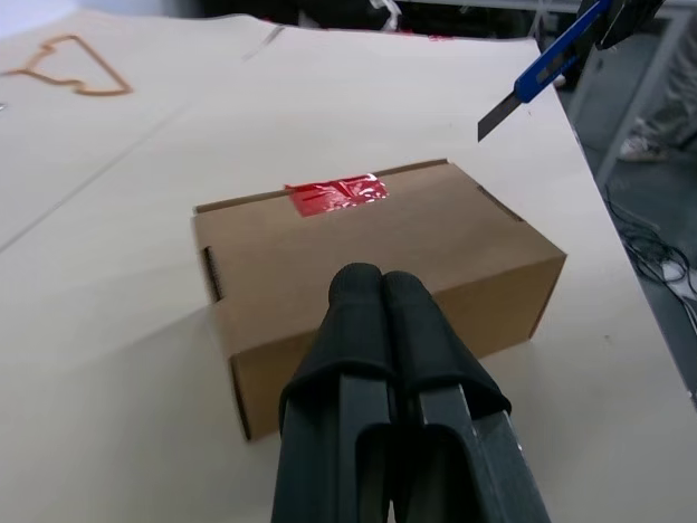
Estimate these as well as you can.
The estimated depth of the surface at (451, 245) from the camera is 196 mm.
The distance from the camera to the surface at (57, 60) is 559 mm.
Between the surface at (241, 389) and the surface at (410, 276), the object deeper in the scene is the surface at (241, 389).
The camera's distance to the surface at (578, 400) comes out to 204 mm.
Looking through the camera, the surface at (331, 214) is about 215 mm away.
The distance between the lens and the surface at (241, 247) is 192 mm.
